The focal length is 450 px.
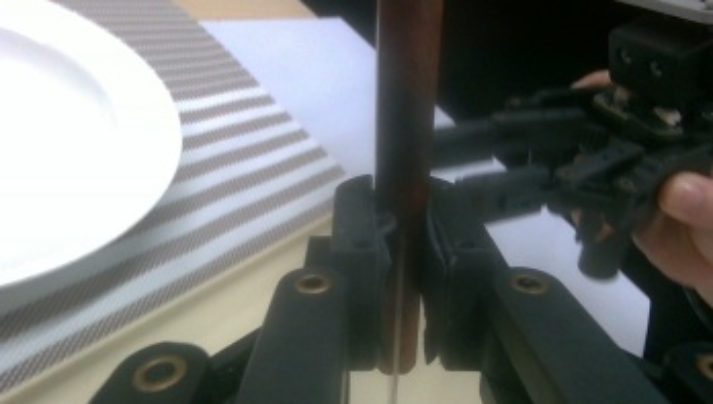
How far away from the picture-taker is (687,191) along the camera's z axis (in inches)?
7.27

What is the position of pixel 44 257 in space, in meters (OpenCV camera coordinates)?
(-0.130, 0.023, 0.183)

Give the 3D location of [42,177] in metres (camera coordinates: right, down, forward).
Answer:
(-0.165, -0.013, 0.230)

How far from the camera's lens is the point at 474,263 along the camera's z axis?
0.07m

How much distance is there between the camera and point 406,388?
0.26 meters

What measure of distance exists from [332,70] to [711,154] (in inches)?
13.80

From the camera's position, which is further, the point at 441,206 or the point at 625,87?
the point at 625,87

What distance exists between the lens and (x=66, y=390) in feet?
0.59

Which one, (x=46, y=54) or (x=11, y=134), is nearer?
(x=11, y=134)

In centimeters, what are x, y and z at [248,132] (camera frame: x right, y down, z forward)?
(-8.3, -5.4, 34.2)

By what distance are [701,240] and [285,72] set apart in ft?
1.13

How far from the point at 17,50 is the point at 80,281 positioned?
0.15m

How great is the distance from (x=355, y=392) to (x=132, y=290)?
0.420 feet

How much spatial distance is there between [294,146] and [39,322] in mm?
209

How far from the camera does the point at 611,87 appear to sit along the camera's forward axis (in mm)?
232

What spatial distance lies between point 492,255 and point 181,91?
31.7cm

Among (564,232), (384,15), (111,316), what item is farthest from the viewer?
(564,232)

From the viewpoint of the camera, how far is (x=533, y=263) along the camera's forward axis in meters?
0.41

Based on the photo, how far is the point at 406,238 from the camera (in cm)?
8.9

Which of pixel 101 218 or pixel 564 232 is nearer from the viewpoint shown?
pixel 101 218

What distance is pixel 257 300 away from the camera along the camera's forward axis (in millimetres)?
249

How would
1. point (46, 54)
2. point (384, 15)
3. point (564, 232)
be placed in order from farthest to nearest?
point (564, 232)
point (46, 54)
point (384, 15)

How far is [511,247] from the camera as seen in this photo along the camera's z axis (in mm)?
415
